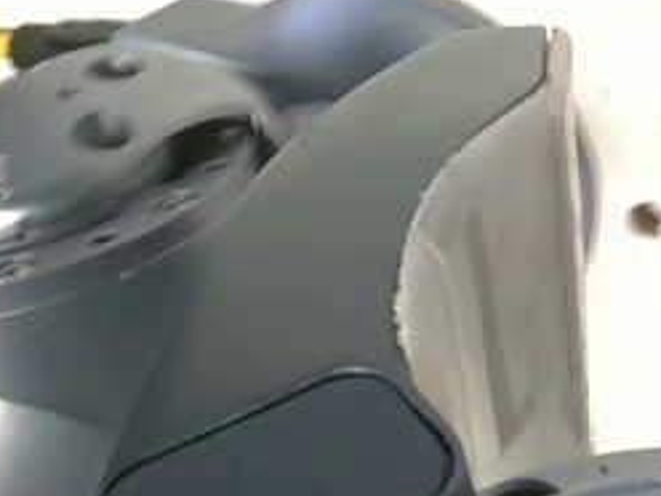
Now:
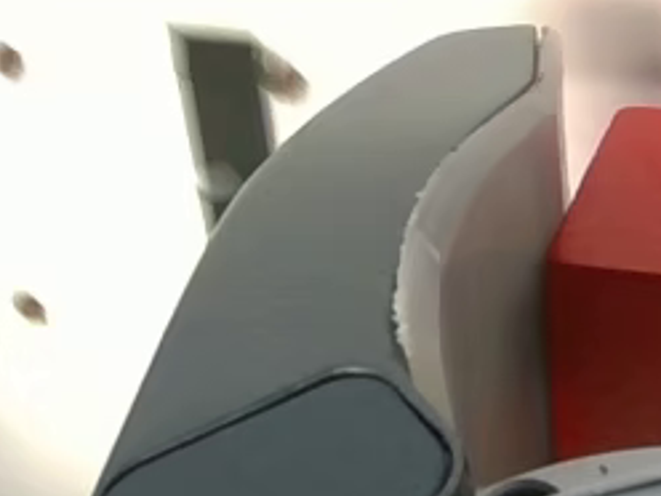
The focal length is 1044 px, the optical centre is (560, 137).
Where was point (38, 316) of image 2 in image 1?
[658, 229]
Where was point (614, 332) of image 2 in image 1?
out of view
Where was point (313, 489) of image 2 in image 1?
on the gripper
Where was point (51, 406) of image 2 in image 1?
[641, 327]
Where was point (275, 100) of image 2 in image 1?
out of view
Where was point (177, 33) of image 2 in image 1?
out of view
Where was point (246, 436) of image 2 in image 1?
on the gripper
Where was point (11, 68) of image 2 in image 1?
out of view
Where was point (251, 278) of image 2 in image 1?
on the gripper
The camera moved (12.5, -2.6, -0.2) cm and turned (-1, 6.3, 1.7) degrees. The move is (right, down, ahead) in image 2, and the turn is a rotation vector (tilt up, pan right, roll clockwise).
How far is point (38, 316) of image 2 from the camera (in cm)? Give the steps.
In image 1: (658, 229)
Lens distortion: small
Without the rotation = (658, 229) rotated by (1, -6.3, -1.7) degrees = (545, 209)
Shift in x = 545 − 38 = 507 px
Pixels from centre = 545 − 560 = -15 px
Depth = (focal length × move right − pixels from centre × move ahead) / shift = (1044 × 12.5 − (-15) × (-0.2)) / 507 = (13050 − 3) / 507 = 13047 / 507 = 25.7 cm
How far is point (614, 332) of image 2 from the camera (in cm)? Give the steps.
In image 1: out of view, so can't triangulate
Estimated depth ≈ 11.0 cm
